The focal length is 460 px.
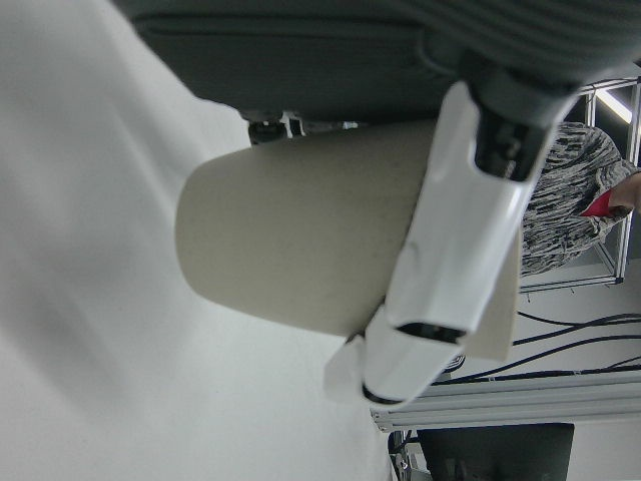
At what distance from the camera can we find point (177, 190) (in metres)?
0.261

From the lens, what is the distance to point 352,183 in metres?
0.115

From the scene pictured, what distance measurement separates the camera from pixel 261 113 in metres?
0.152

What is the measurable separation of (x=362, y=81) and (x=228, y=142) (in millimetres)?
261

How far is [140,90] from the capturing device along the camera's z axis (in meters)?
0.240

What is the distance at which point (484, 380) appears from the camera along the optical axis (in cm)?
65.5

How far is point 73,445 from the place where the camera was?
16.6 centimetres

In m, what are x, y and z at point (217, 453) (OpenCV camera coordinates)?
(-0.059, 0.120, 0.259)

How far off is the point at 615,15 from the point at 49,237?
0.180 m

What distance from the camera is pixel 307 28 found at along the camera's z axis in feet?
0.252

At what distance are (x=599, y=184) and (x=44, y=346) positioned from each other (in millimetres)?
1431

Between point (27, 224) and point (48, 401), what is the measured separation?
2.43 inches

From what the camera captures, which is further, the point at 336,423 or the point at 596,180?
the point at 596,180

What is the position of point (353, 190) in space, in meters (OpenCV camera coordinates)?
(0.008, -0.012, 0.115)

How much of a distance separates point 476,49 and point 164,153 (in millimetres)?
215

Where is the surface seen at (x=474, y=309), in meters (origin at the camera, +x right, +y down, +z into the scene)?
(0.029, 0.013, 0.088)

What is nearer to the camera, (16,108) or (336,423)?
(16,108)

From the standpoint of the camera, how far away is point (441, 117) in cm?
8.4

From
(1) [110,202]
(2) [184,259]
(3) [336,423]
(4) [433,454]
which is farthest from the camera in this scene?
(4) [433,454]

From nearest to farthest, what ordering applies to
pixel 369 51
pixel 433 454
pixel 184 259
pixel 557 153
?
1. pixel 369 51
2. pixel 184 259
3. pixel 433 454
4. pixel 557 153

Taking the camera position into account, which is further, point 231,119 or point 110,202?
point 231,119

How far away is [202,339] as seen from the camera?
26.2cm

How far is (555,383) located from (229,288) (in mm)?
608
